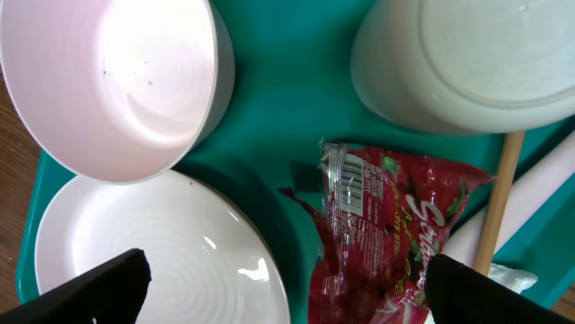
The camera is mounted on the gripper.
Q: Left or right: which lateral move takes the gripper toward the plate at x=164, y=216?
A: left
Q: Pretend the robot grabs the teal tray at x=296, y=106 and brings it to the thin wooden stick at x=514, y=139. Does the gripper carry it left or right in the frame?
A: right
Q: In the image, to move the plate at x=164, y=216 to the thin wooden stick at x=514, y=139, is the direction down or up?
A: up
